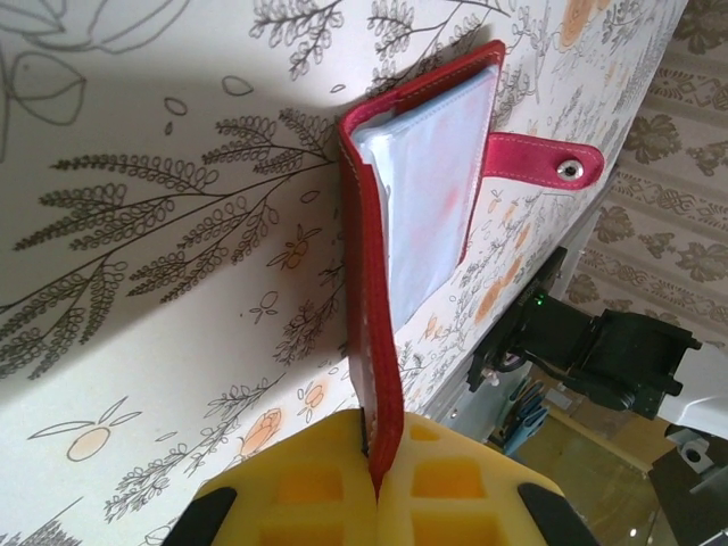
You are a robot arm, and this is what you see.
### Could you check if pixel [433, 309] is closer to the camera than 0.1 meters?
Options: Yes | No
No

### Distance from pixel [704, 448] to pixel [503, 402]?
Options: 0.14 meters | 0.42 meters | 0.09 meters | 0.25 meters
0.42 meters

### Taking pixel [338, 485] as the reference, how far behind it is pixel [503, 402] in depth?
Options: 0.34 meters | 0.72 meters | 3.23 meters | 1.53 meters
0.72 meters

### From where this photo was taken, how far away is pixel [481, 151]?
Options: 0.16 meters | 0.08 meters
0.16 meters

